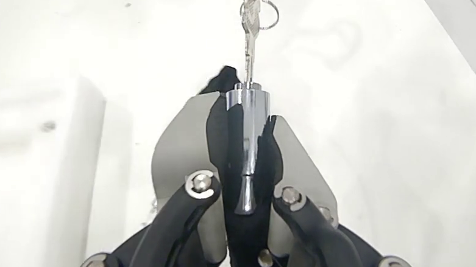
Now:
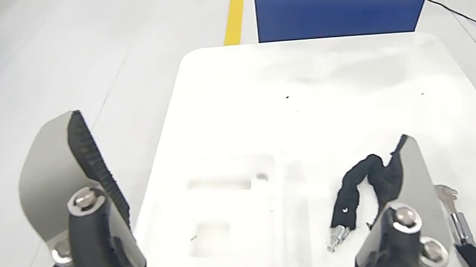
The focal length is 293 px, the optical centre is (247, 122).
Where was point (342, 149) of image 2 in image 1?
[192, 68]
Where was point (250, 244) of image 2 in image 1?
[10, 239]
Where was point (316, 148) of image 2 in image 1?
[154, 72]
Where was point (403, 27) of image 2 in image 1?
out of view
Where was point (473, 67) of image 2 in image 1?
out of view
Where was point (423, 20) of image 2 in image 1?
out of view
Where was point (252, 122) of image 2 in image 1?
[71, 48]
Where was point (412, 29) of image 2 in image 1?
out of view
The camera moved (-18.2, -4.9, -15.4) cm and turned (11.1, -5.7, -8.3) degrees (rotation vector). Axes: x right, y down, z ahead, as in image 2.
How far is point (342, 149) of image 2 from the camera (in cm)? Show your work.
In image 1: (192, 68)
Lens distortion: small
Without the rotation = (192, 68) rotated by (-11.1, 5.7, 8.3) degrees = (226, 120)
Disparity in x = 226 - 342 = -116 px
Pixels from centre = 226 - 247 = -21 px
Depth = (focal length × move right - pixels from centre × move ahead) / disparity = (293 × (-18.2) - (-21) × (-15.4)) / (-116) = (-5332.6 - 323.4) / (-116) = -5656 / (-116) = 48.8 cm
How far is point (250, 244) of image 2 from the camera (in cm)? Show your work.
In image 1: (10, 239)
Lens distortion: too large to triangulate
Depth ≈ 37.1 cm
